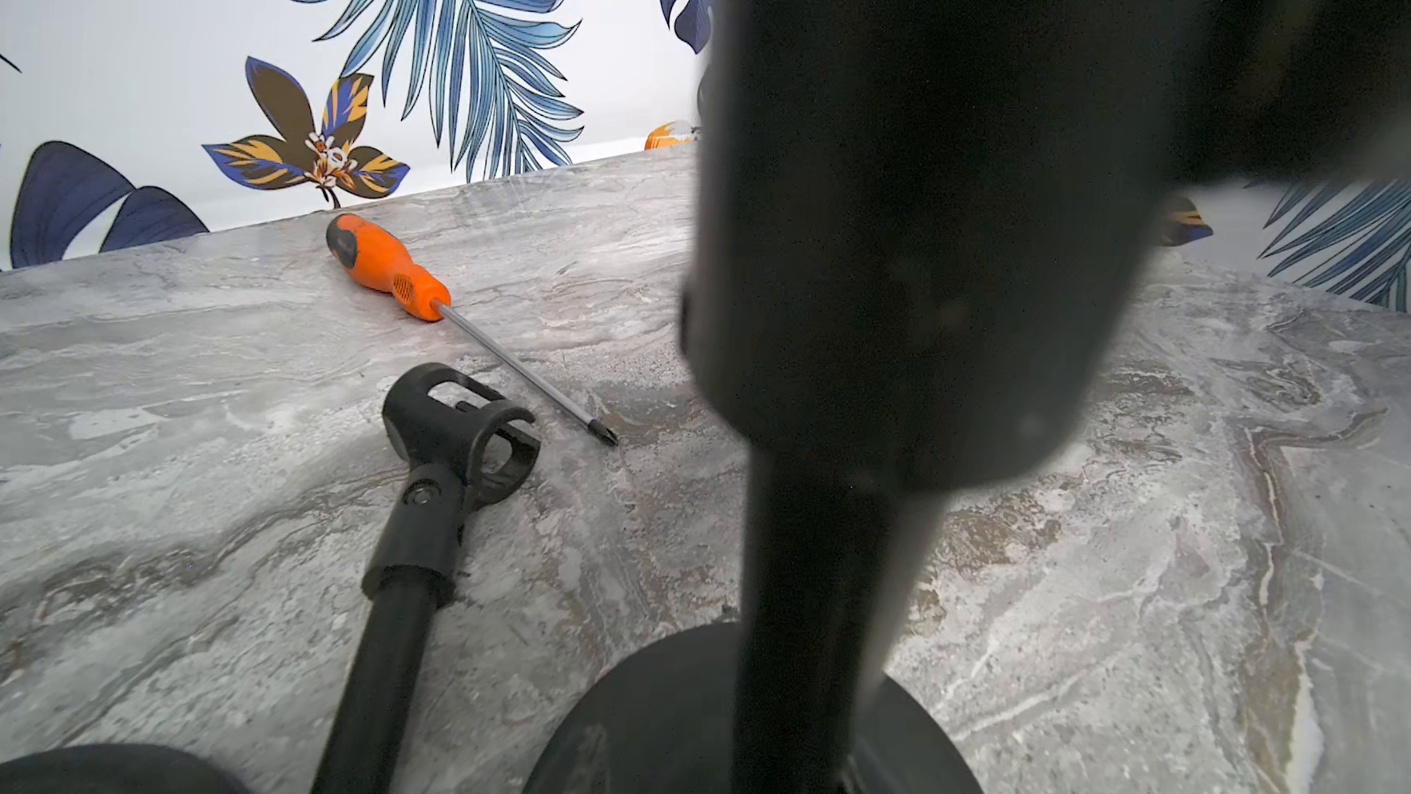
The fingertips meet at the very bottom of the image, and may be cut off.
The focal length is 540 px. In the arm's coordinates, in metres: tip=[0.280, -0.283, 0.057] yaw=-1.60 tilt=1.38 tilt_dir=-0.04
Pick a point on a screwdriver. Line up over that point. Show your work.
Screwdriver: pixel (387, 265)
Where the gripper would land: (716, 757)
Offset right in the image ≈ -0.183 m
Offset up in the image ≈ 0.253 m
Image right, in the arm's axes = (cos(yaw), sin(yaw)) = (cos(-1.60), sin(-1.60)) = (-0.029, -1.000)
Image up, in the arm's axes = (-sin(yaw), cos(yaw)) = (1.000, -0.029)
Move = offset right × image right + offset up × image up = -0.183 × (-0.029, -1.000) + 0.253 × (1.000, -0.029) = (0.258, 0.176) m
New position = tip + move = (0.280, -0.283) + (0.258, 0.176) = (0.538, -0.107) m
Length of the move = √(0.258² + 0.176²) = 0.312 m
Already lined up (within 0.02 m)? 0.312 ≥ 0.02, so no
